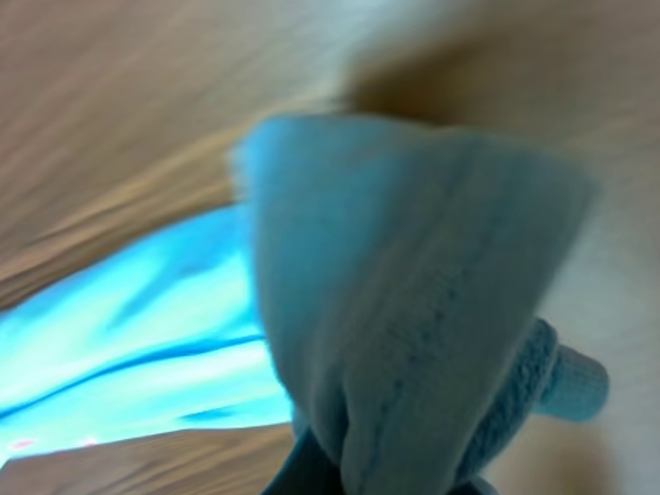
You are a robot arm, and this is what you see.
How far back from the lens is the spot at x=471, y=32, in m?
0.149 m
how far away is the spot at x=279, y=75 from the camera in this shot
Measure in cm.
17.2 cm
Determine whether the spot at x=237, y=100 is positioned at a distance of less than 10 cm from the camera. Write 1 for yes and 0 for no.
0
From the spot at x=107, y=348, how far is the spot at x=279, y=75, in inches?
7.1 in
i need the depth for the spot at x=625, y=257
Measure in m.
0.176 m
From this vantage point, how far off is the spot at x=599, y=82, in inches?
5.8 in
